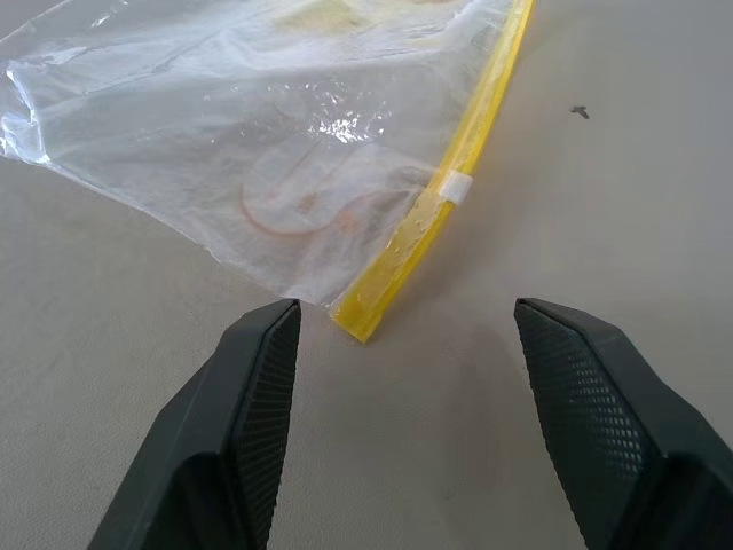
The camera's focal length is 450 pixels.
Operator: Give me the depth of the surface at (426,138). Measure in cm. Just the number.
Robot: 14.3
Operator: What's the distance between the surface at (49,298) and the surface at (426,138) (cm)? Just the number.
Robot: 12.0
Operator: Say whether the surface at (136,399) is located less than 17 centimetres from the camera that shot this.
Robot: Yes.
Operator: From the camera, how far is the surface at (81,423) (cm)? Just the number.
Robot: 10.8
